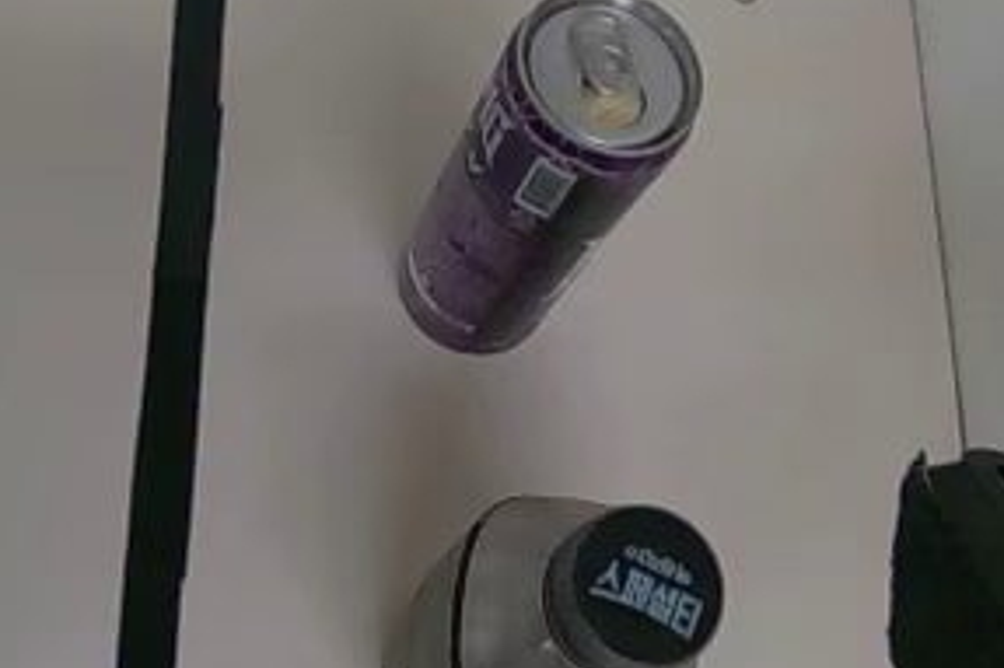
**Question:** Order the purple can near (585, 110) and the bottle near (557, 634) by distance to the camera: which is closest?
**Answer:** bottle

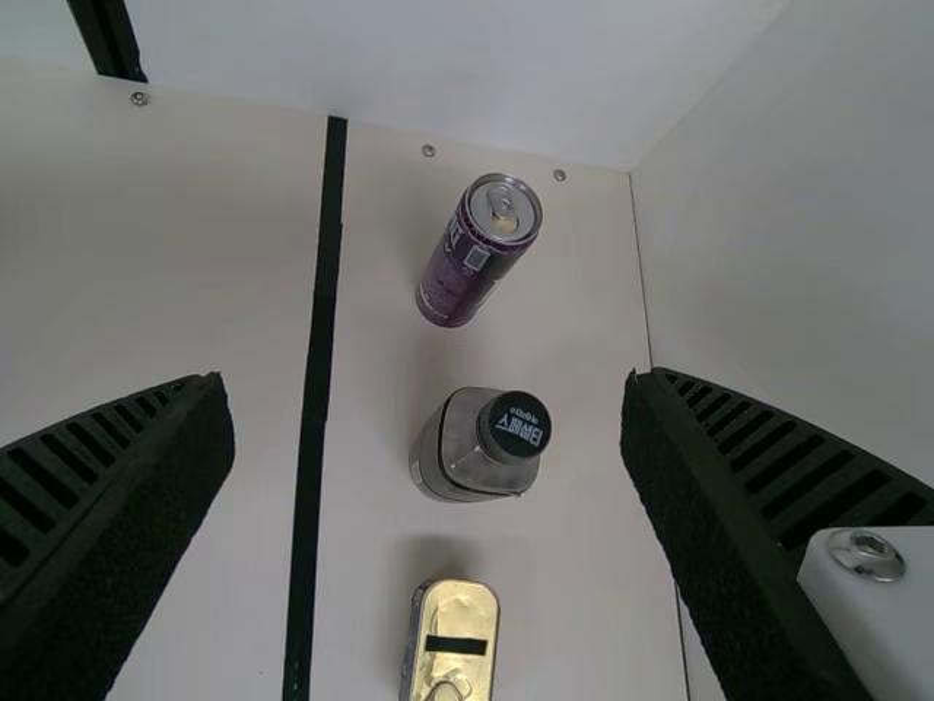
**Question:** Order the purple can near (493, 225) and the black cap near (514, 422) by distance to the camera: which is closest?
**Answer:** black cap

